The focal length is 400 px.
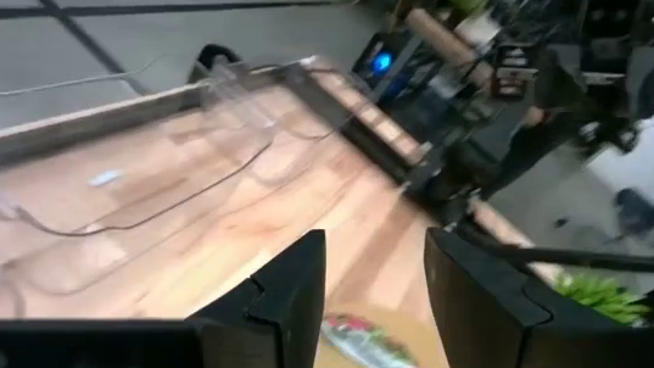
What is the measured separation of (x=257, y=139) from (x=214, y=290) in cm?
27.2

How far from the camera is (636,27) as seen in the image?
1.106 feet

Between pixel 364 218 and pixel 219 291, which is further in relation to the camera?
pixel 364 218

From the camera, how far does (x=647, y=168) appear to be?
3.018 meters

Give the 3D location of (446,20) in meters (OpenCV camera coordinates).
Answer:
(0.643, -0.881, 2.079)

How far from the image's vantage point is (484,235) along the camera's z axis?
2.344ft

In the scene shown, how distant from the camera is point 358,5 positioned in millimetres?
4524

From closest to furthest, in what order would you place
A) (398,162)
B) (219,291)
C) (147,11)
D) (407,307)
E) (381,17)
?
(219,291) → (407,307) → (398,162) → (147,11) → (381,17)

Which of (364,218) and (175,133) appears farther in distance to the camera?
(364,218)

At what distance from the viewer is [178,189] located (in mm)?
479

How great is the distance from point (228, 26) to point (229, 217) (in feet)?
8.165

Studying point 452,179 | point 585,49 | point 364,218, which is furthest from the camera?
point 452,179

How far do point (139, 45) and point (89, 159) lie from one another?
1.897m

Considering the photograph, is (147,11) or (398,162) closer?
(398,162)

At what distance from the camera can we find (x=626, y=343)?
40mm

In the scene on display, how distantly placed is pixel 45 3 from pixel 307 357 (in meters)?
2.463

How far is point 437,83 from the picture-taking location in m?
3.361

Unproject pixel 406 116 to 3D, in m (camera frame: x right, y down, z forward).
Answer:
(0.541, -0.460, 2.663)

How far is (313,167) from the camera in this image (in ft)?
2.101

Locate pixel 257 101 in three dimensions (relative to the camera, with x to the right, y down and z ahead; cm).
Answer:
(-11.9, -14.2, 68.6)

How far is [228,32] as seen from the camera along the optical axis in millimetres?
2612

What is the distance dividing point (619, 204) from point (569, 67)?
11.186 ft

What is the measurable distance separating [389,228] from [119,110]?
415mm
